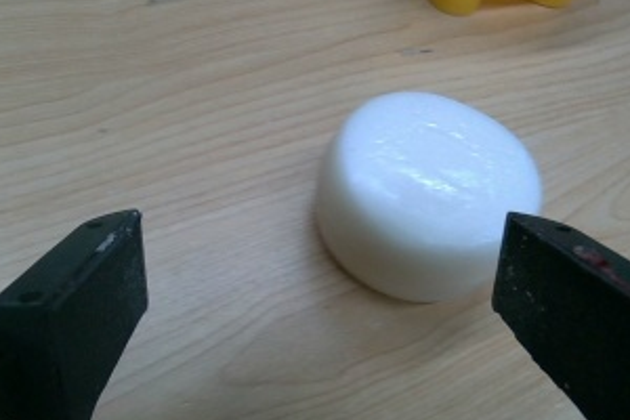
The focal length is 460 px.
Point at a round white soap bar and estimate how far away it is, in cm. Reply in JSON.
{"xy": [429, 171], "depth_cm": 13.0}
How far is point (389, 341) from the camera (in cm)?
14.1
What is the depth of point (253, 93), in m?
0.195
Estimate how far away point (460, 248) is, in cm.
12.5
